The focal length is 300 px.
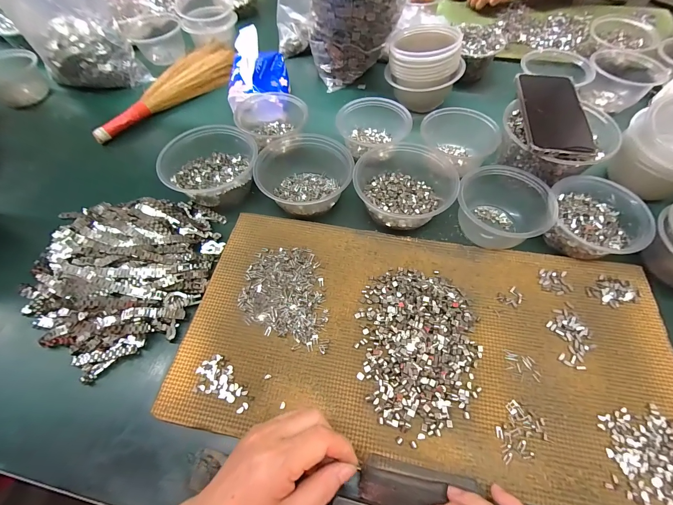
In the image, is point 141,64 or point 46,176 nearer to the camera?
point 46,176

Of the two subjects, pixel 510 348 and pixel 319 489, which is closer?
pixel 319 489

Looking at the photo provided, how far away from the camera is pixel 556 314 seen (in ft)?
1.142

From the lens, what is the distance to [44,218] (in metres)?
0.519

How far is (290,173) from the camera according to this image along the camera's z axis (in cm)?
47.1

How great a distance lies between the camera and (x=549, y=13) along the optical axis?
27.75 inches

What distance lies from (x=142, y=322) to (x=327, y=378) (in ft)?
0.702

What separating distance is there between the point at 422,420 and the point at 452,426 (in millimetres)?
29

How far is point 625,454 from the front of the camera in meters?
0.274

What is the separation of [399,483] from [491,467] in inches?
3.38

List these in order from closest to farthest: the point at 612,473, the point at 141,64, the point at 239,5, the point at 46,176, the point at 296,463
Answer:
the point at 296,463
the point at 612,473
the point at 46,176
the point at 141,64
the point at 239,5

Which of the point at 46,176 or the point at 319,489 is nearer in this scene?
the point at 319,489

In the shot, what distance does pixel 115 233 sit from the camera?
1.189 feet

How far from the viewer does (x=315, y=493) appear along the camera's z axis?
22.2cm

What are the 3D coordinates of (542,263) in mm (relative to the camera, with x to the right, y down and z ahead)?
(264, 14, 386)

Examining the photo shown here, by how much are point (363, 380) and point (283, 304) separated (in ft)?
0.404

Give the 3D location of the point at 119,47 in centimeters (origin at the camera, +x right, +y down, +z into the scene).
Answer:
(-40.8, -38.6, 56.6)

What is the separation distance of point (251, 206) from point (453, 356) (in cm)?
35.1

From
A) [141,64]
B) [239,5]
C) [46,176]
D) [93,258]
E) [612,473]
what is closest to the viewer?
[612,473]

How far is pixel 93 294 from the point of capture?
328 millimetres

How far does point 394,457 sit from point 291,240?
272 millimetres

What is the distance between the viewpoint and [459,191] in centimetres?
38.2

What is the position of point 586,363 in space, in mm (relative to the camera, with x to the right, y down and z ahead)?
(265, 118, 319)
